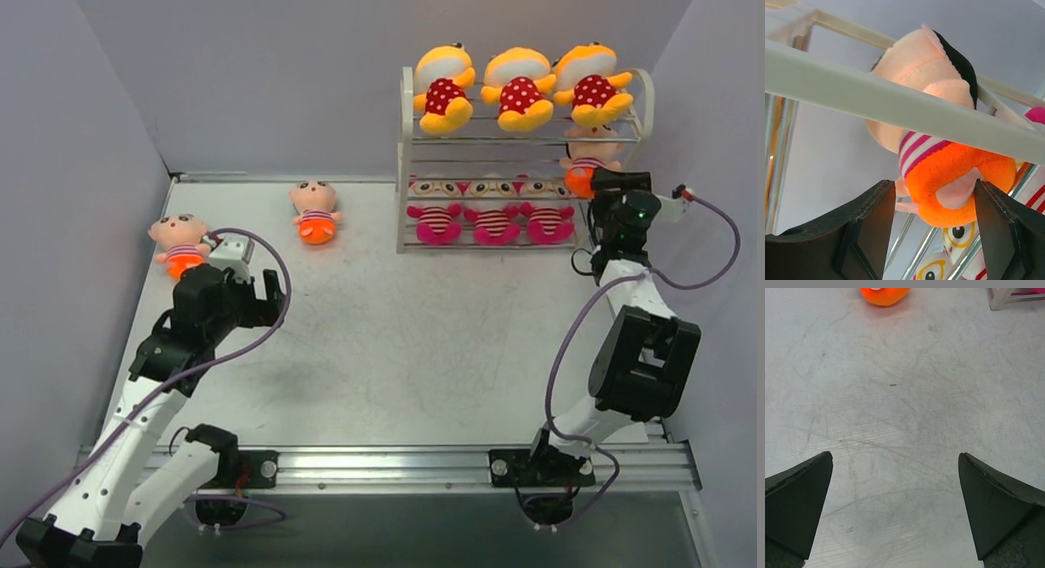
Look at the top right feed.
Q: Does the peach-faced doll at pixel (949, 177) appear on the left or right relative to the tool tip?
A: right
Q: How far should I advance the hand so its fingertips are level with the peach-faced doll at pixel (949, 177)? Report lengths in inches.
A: 0.2
